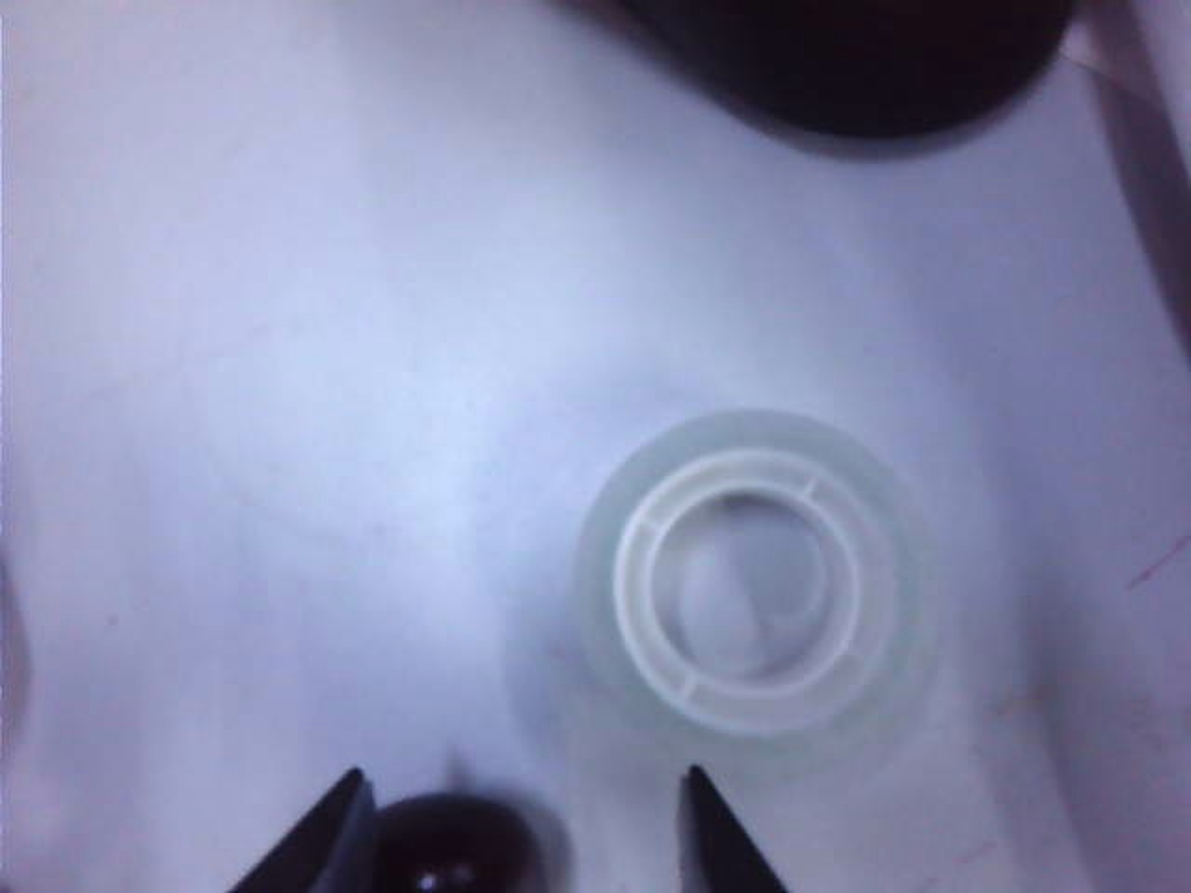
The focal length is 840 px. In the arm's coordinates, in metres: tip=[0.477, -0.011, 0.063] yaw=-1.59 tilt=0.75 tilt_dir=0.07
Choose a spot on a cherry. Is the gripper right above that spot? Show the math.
Cherry: at (453, 853)
Spot straight below the gripper: (563, 736)
Error right in the picture ≈ -0.012 m
Error up in the picture ≈ -0.013 m
Picture right, in the arm's axes = (cos(yaw), sin(yaw)) = (cos(-1.59), sin(-1.59)) = (-0.019, -1.000)
Picture up, in the arm's axes = (-sin(yaw), cos(yaw)) = (1.000, -0.019)
Move = error right × picture right + error up × picture up = -0.012 × (-0.019, -1.000) + (-0.013) × (1.000, -0.019) = (-0.013, 0.012) m
Goal = tip + move = (0.477, -0.011) + (-0.013, 0.012) = (0.464, 0.001) m
Distance to move = √((-0.013)² + 0.012²) = 0.018 m
Lined up (within 0.02 m)? 0.018 < 0.02, so yes
